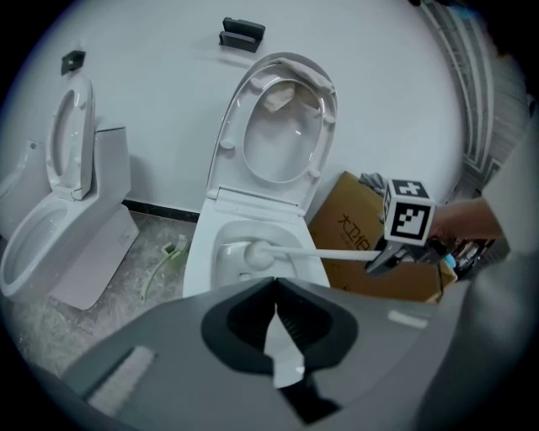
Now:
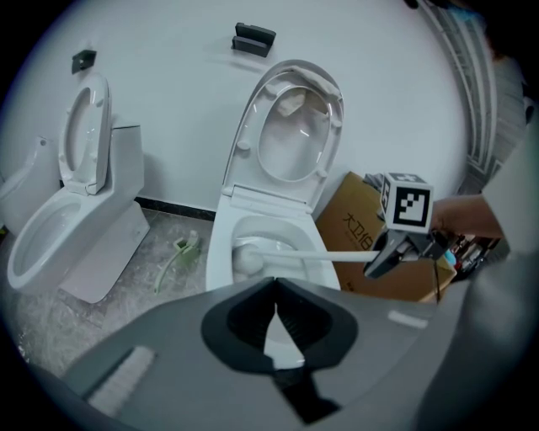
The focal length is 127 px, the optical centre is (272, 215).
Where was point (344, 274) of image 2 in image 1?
[338, 279]
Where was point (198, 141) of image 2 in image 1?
[185, 142]
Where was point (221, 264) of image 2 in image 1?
[199, 276]
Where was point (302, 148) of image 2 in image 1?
[292, 146]
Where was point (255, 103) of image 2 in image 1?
[239, 98]
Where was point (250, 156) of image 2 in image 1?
[235, 156]
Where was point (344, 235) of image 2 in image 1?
[340, 237]
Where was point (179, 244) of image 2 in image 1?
[167, 249]
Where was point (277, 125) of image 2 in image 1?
[264, 121]
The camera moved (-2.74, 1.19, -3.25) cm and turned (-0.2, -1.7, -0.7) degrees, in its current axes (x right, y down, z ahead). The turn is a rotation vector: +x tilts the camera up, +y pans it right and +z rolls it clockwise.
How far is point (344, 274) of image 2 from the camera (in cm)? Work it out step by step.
Same point in image 1: (338, 279)
Lens distortion: too large to triangulate
Depth by eye ≈ 64.8 cm
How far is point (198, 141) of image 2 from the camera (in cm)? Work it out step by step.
Same point in image 1: (185, 142)
Lens distortion: too large to triangulate
Depth by eye ≈ 55.0 cm
